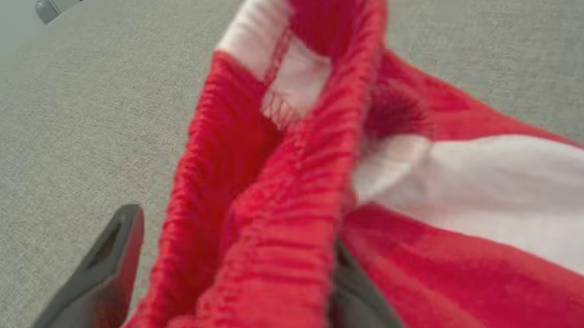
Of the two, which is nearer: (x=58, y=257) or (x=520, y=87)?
(x=58, y=257)

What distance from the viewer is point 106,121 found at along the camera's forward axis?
260 mm

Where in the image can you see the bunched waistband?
(300, 161)

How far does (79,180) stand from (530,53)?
25.5cm

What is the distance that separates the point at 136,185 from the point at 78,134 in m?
0.086

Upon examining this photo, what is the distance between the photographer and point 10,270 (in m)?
0.190

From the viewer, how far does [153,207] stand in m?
0.197

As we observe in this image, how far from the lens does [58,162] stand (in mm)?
242

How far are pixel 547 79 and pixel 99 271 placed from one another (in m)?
0.215

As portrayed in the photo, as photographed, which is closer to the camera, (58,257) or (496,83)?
(58,257)

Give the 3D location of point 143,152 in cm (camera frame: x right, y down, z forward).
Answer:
(-8.8, -0.7, 22.9)

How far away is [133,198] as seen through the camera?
205 millimetres

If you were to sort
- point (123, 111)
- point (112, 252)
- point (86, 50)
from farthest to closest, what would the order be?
point (86, 50) > point (123, 111) > point (112, 252)

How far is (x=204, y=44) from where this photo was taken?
0.306 metres

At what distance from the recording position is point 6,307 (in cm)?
17.5

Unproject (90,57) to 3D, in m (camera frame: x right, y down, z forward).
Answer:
(-0.185, -0.101, 0.344)

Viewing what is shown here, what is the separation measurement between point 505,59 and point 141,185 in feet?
0.656

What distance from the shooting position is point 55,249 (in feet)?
0.633
